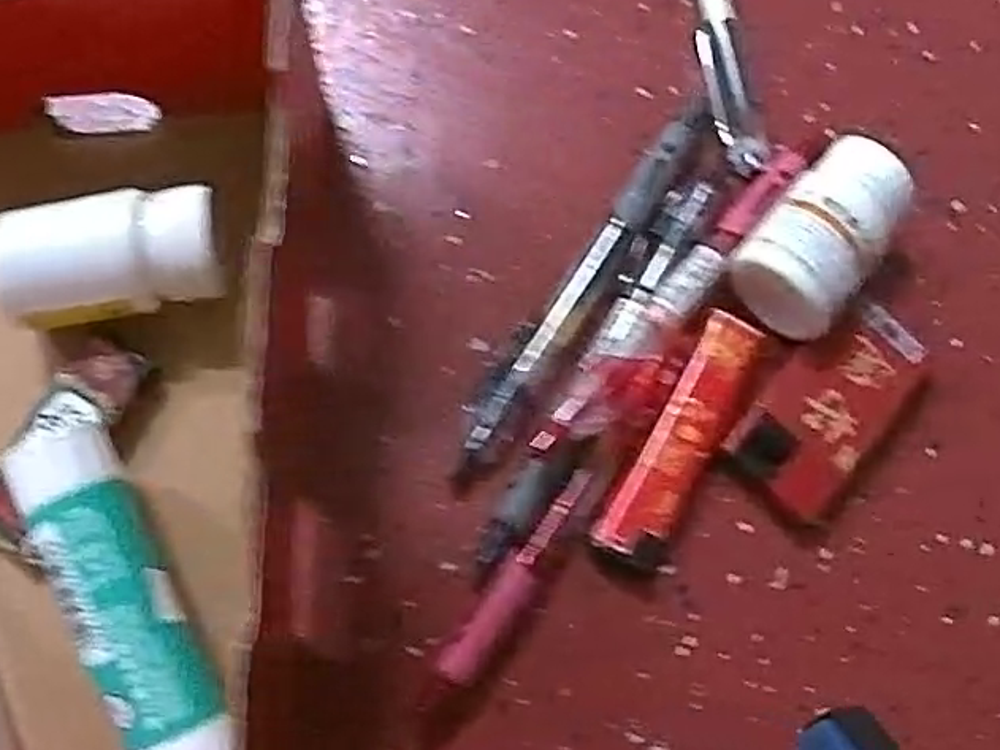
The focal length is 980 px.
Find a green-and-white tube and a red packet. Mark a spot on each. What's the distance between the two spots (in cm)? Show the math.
Green-and-white tube: pixel (130, 609), depth: about 23.1 cm
Red packet: pixel (843, 411), depth: about 25.0 cm
Gap across the image: about 19.6 cm
Depth gap = 25.0 - 23.1 = 1.9 cm
Straight-line distance = sqrt(gap across the image^2 + depth gap^2) = sqrt(19.6^2 + 1.9^2) = 19.7 cm
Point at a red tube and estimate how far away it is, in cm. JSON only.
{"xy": [671, 451], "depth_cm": 25.2}
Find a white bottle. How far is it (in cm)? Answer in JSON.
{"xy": [821, 232], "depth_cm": 23.8}
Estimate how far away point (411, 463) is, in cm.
27.0
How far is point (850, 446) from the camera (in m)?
0.249
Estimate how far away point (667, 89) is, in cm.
28.4
